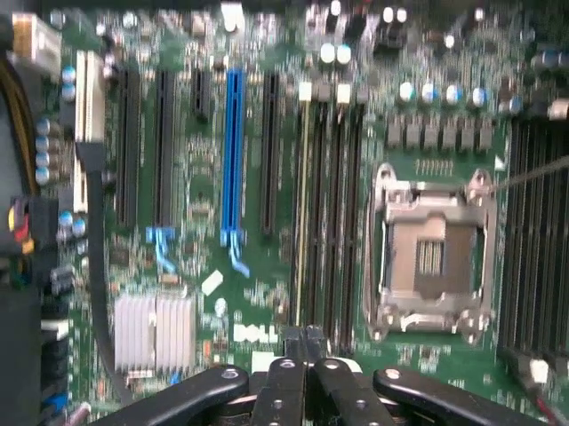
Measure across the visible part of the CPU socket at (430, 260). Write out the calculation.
True span ≈ 8.7 cm
Opposite edges: (428, 331), (433, 183)
Span in pixels = √((433 − 428)² + (331 − 183)²) = 148 px
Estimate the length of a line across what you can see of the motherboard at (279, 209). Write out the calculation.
True span ≈ 26.4 cm
Opposite edges: (60, 211), (509, 207)
Span in pixels = √((509 − 60)² + (211 − 207)²) = 449 px
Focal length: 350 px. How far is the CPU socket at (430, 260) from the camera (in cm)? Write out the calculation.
Distance from the camera = focal length × true span / span in pixels = 350 × 8.7 / 148 = 20.6 cm
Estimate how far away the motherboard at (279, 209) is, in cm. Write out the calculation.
Distance from the camera = focal length × true span / span in pixels = 350 × 26.4 / 449 = 20.6 cm
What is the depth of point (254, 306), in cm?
20.8
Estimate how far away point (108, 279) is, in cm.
20.8
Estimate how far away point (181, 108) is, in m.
0.204
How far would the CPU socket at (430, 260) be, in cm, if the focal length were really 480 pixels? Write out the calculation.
Distance from the camera = focal length × true span / span in pixels = 480 × 8.7 / 148 = 28.2 cm
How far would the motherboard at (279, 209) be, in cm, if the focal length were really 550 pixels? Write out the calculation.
Distance from the camera = focal length × true span / span in pixels = 550 × 26.4 / 449 = 32.3 cm
